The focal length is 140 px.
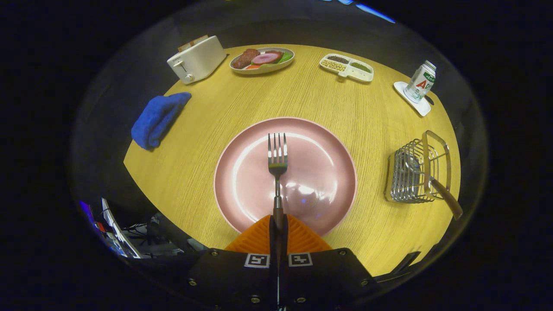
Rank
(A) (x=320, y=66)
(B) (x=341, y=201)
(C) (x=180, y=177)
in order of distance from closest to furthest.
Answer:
(B) (x=341, y=201) → (C) (x=180, y=177) → (A) (x=320, y=66)

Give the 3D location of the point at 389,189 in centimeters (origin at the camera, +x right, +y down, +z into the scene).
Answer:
(17.4, 5.1, 17.0)

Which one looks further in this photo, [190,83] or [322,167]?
[190,83]

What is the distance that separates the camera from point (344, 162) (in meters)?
0.19

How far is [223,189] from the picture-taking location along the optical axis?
0.639 feet

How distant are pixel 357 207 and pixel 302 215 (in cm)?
9.0

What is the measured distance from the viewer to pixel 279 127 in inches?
8.84

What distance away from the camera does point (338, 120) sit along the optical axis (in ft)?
0.80

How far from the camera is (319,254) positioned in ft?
0.22

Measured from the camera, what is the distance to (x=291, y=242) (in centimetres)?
9.0

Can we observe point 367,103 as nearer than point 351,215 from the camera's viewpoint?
No

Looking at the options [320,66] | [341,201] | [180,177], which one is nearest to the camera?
[341,201]

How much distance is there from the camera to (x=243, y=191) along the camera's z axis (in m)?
0.20

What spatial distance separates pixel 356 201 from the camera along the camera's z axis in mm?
191

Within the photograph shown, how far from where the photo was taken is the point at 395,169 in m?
0.17

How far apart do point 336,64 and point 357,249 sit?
519mm

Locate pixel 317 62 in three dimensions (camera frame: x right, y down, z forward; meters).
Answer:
(0.120, -0.357, 0.331)

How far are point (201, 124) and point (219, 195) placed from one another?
0.19 m

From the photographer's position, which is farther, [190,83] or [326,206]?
[190,83]

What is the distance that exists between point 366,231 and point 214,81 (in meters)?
0.55

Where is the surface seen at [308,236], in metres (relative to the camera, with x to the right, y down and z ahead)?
(0.023, 0.069, 0.097)

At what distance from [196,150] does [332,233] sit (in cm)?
29.4

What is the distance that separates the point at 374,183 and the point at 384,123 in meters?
0.15
